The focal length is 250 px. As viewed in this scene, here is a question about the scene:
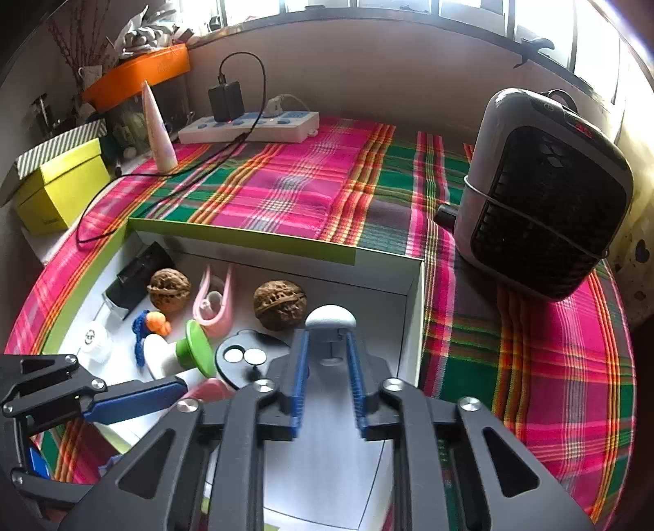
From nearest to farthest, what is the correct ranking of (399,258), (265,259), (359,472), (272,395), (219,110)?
1. (272,395)
2. (359,472)
3. (399,258)
4. (265,259)
5. (219,110)

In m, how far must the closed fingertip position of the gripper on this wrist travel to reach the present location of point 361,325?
0.02

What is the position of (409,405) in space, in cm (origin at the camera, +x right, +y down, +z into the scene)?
(2.5, 3.9, 6.4)

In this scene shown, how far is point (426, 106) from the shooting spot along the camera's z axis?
1.117ft

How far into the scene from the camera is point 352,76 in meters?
0.34

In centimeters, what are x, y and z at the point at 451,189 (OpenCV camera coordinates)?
(13.2, -8.8, 23.1)

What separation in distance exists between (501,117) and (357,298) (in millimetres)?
138

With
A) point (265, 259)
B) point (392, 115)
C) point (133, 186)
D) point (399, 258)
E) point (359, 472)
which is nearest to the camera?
point (359, 472)

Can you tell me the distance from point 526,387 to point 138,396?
21.3cm

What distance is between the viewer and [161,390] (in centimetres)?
9.0

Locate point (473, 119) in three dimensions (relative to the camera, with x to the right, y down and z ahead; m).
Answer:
(0.259, -0.270, 0.321)

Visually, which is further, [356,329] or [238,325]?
[238,325]

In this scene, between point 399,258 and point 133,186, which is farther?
point 133,186

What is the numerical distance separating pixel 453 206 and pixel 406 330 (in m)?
0.15

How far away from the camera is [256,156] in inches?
11.11

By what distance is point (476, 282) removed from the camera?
15.7cm

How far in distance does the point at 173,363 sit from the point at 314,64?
1.614ft

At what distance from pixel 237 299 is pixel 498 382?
172mm

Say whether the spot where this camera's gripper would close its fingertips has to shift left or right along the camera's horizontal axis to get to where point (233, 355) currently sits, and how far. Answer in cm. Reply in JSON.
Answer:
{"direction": "left", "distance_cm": 4.7}

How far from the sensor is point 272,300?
12.9 centimetres

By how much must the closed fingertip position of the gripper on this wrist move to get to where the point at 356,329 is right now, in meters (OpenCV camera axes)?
(0.014, -0.010, -0.009)

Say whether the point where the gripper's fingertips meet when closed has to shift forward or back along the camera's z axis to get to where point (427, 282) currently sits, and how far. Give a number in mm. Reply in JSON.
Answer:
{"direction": "forward", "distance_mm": 31}

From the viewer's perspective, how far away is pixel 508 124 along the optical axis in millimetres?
87

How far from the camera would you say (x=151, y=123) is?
232 millimetres

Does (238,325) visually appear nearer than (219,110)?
Yes

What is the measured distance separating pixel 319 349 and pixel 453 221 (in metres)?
0.15

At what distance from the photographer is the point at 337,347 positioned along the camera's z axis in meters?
0.12
